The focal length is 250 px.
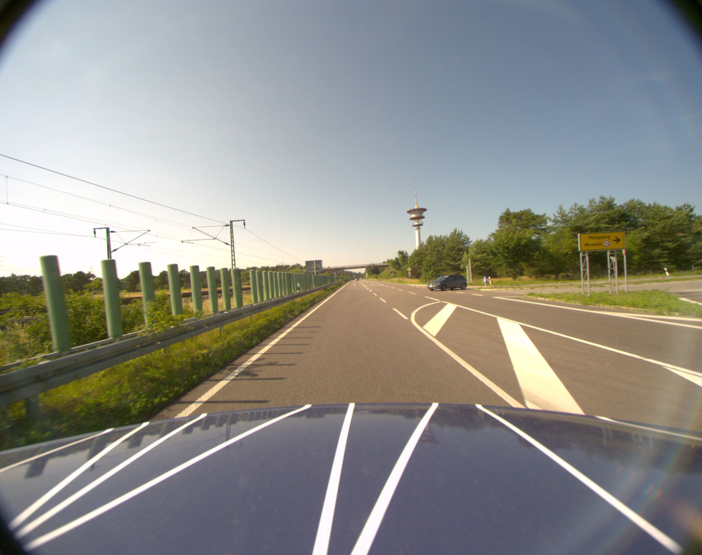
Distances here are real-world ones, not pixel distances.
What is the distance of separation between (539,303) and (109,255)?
38.4 m

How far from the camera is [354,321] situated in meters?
9.39

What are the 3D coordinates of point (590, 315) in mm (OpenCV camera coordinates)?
(8713, 1281, 9040)

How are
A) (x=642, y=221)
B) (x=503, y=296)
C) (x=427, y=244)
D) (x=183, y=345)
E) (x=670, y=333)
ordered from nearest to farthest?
(x=183, y=345), (x=670, y=333), (x=503, y=296), (x=642, y=221), (x=427, y=244)

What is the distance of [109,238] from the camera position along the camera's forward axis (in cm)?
2645

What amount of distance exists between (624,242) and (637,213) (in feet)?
137

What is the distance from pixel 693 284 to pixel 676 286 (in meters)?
2.53

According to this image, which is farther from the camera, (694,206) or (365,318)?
(694,206)

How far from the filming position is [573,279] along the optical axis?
35.4 meters

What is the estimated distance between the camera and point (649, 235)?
118ft

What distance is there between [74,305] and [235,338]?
12.3 ft

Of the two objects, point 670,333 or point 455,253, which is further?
point 455,253

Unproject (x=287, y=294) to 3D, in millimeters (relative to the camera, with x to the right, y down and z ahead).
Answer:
(-3571, 802, 13573)

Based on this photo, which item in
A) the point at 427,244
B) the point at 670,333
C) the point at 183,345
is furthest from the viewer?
the point at 427,244

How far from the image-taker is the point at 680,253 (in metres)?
35.8

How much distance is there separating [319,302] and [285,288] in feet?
14.4

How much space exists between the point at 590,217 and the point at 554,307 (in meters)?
41.8

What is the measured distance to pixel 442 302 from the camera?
14.6 metres

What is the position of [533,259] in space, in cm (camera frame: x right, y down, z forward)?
(2512, -288, 3420)

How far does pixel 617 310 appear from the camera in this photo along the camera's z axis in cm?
945

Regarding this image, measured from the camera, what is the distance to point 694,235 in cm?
4170

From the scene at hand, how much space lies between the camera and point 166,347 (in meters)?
4.40

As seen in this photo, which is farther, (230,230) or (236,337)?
(230,230)
